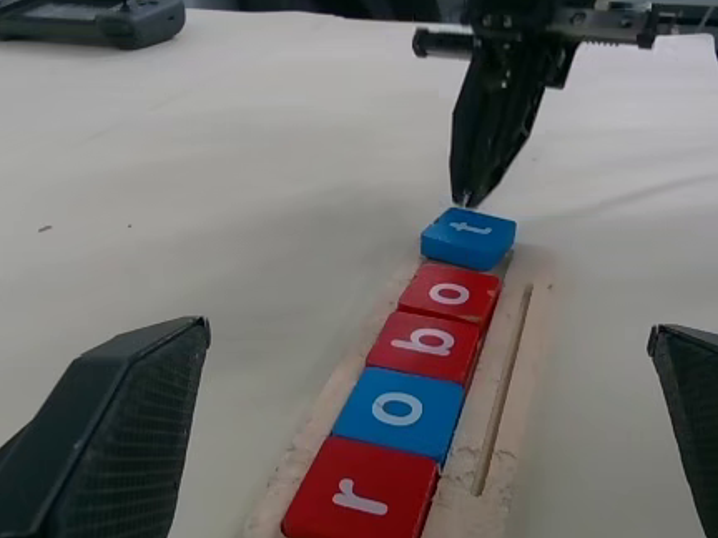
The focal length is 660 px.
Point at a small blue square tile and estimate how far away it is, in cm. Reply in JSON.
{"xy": [394, 409], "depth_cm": 17.4}
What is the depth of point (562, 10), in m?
0.251
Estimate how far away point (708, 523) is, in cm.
8.5
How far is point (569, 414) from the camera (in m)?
0.189
